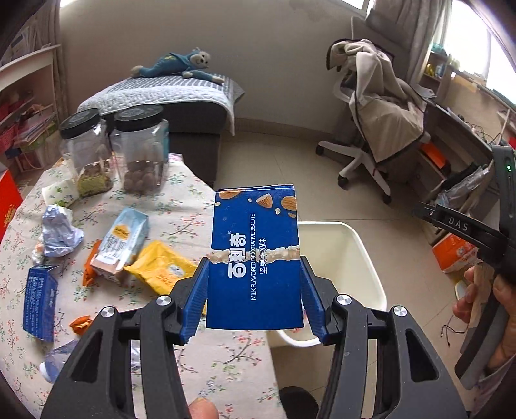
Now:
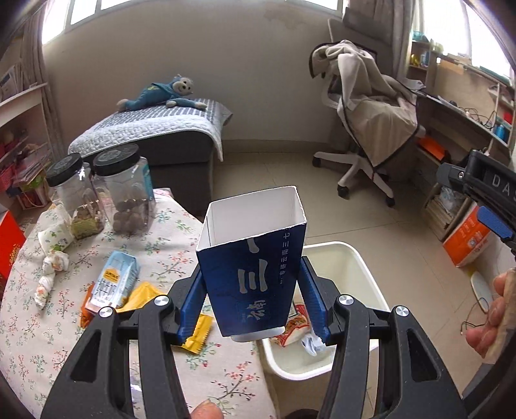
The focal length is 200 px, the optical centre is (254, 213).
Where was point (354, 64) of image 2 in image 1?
[372, 63]
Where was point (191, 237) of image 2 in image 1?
[203, 202]
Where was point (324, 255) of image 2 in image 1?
[326, 233]
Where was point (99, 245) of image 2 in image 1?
[107, 203]
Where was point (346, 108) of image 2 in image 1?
[357, 103]
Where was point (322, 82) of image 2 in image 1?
[336, 75]
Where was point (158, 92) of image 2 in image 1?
[175, 62]
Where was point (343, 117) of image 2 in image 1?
[354, 111]
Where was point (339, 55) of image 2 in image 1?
[358, 52]
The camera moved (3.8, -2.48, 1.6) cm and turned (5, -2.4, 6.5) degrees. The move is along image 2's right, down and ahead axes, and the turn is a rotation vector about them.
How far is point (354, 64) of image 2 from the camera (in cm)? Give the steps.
Match in image 1: (372, 63)
Lens distortion: too large to triangulate
Estimated depth ≈ 57.4 cm
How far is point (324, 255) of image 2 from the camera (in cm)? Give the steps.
Match in image 1: (326, 233)
Lens distortion: too large to triangulate
Estimated depth ≈ 38.1 cm
